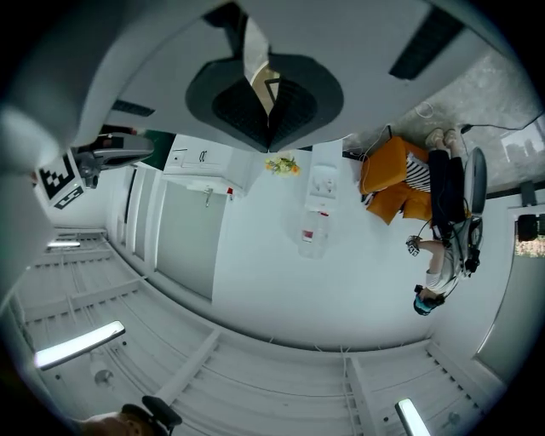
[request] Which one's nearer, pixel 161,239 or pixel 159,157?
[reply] pixel 159,157
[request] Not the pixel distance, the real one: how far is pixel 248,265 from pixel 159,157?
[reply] 6.3ft
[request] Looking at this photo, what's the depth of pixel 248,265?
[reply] 4.9ft
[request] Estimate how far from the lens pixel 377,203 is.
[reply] 3.8ft
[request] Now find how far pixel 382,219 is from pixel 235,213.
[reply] 5.8ft
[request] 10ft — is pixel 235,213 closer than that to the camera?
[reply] yes
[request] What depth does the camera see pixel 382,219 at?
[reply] 4.0ft
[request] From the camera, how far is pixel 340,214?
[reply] 4.4ft
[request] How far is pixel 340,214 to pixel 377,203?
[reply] 1.4ft
